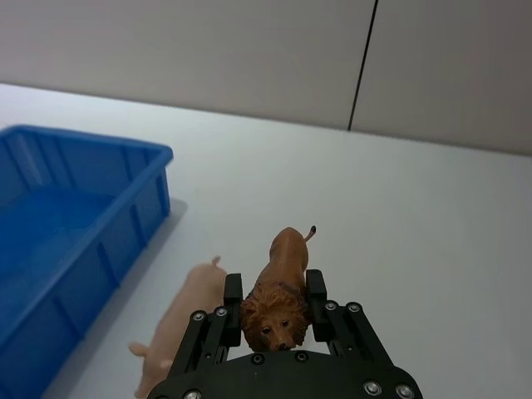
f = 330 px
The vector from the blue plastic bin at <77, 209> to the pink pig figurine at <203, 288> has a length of 8.1 in.
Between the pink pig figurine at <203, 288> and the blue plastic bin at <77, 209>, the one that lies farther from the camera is the blue plastic bin.
